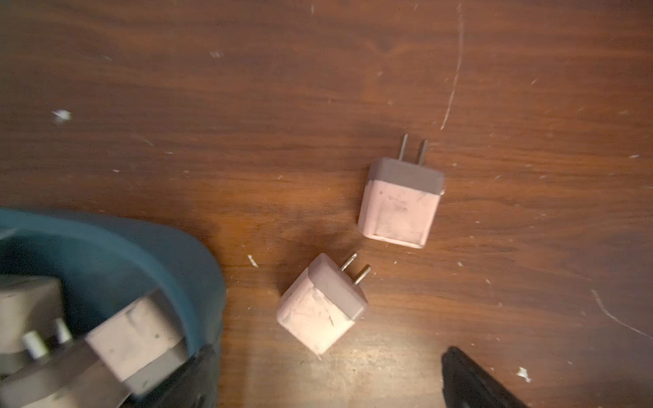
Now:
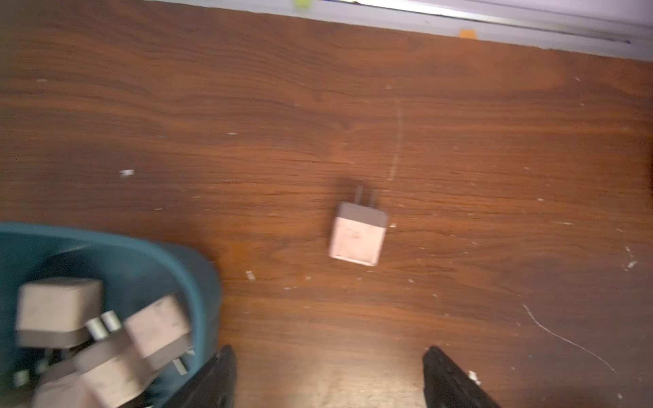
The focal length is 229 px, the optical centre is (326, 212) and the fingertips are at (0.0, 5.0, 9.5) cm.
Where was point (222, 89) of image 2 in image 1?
out of view
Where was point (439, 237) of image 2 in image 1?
[499, 207]
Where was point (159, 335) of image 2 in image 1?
[137, 351]
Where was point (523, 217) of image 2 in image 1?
[608, 180]
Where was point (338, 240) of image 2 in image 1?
[375, 213]
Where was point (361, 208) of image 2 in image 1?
[410, 167]
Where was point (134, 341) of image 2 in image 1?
[104, 362]
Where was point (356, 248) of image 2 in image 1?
[401, 224]
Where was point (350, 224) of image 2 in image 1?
[393, 190]
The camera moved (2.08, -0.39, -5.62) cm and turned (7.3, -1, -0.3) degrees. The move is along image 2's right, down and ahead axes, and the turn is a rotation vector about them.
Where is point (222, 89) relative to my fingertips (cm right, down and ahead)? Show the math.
Match in image 1: out of view, so can't triangulate
Depth by eye ≈ 20.7 cm
Right of the camera ≈ -9.4 cm
Down from the camera ≈ -10.4 cm
From the fingertips = (right, down, depth) - fingertips = (-9.4, -10.4, 20.7) - (0.0, 5.0, 9.5) = (-9.4, -15.4, 11.2) cm
Between the fingers? no
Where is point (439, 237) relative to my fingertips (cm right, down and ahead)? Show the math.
Match in image 1: (499, 207)
Lens distortion: small
Without the rotation = (499, 207) rotated by (-7.3, 1, 0.3) degrees = (506, 237)
Parallax in x = 506 - 439 = 67 px
Pixels from centre = 506 - 326 = 180 px
Depth = (focal length × move right - pixels from centre × move ahead) / parallax = (229 × 2.08 - 180 × (-5.62)) / 67 = (476.32 - (-1011.6)) / 67 = 1487.92 / 67 = 22.2 cm
Right of the camera ≈ 11.0 cm
Down from the camera ≈ 2.2 cm
From the fingertips = (right, down, depth) - fingertips = (11.0, 2.2, 22.2) - (0.0, 5.0, 9.5) = (11.0, -2.8, 12.7) cm
Between the fingers? no
